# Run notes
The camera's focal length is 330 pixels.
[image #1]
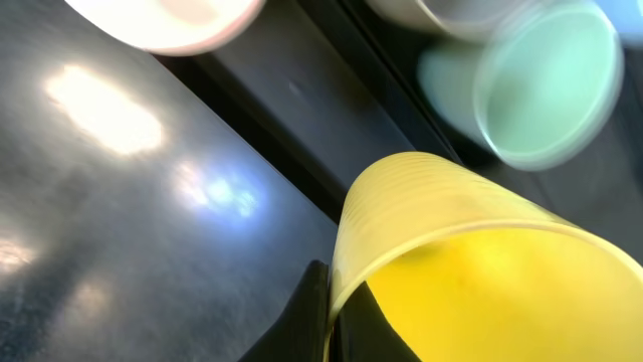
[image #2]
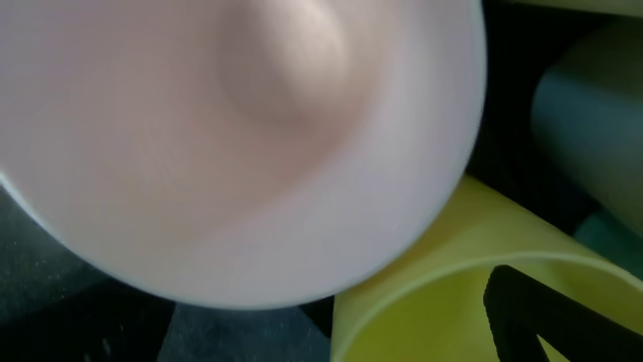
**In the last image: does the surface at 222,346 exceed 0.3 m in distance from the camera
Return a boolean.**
false

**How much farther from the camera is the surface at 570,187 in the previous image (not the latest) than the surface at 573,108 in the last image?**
0.195 m

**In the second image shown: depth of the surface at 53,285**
0.167 m

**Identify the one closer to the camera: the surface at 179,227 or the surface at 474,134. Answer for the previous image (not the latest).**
the surface at 474,134

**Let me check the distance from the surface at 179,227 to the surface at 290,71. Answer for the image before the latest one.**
0.138 m

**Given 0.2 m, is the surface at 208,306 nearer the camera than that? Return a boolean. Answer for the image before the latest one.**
false

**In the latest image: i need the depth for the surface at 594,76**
0.109 m

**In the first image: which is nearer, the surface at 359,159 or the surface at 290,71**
the surface at 290,71

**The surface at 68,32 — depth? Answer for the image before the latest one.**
0.185 m

